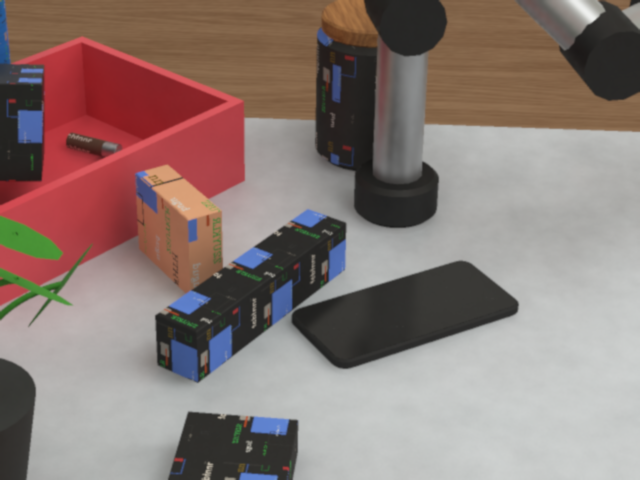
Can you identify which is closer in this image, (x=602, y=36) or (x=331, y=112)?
(x=602, y=36)

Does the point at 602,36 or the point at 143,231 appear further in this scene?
the point at 143,231

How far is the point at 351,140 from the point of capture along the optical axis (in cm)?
129.5

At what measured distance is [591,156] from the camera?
134.7cm

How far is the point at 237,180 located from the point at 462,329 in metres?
0.282

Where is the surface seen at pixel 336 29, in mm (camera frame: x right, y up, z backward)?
(14, 174, -1257)

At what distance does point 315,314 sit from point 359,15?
0.299 meters

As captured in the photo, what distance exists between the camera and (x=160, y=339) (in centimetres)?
104.6

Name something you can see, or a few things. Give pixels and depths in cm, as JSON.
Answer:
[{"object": "phone", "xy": [403, 314], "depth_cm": 110.7}, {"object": "box", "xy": [249, 295], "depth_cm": 106.5}]

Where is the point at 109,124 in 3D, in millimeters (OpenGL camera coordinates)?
(-191, 105, -1378)

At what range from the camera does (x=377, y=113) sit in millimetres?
1205

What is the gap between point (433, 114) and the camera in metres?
2.911

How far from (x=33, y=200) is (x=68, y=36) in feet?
7.077

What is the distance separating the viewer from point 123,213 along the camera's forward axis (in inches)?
46.96

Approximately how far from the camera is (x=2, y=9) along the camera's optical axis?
1301mm

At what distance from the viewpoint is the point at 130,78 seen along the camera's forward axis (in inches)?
52.47

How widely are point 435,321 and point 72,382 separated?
0.263 metres

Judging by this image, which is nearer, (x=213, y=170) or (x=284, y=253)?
(x=284, y=253)
